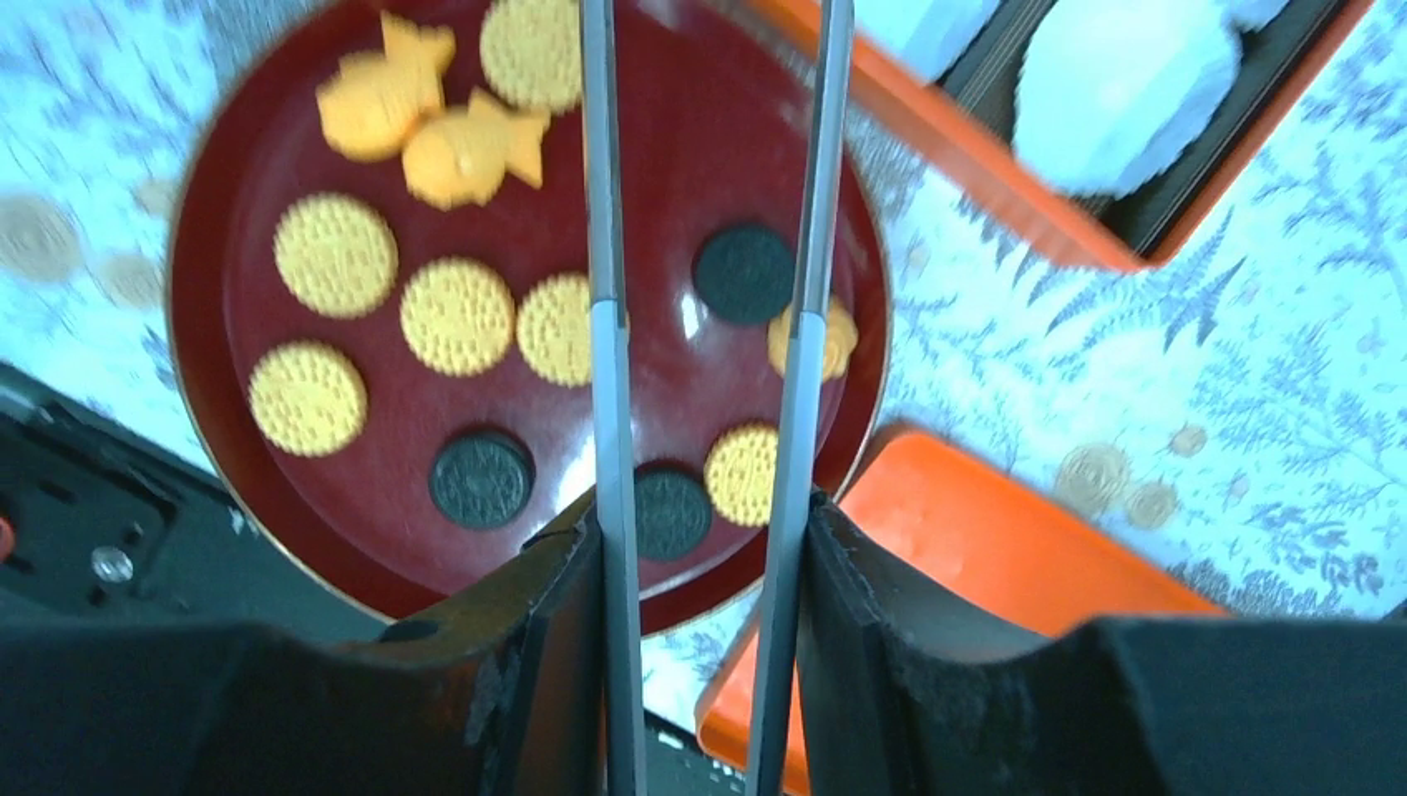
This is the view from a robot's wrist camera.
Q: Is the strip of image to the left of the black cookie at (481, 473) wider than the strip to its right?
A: no
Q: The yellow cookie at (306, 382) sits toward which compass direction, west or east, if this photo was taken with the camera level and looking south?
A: east
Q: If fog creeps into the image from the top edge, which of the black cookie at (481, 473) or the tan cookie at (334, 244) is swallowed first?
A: the tan cookie
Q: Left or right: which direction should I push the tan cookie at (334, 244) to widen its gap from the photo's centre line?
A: left
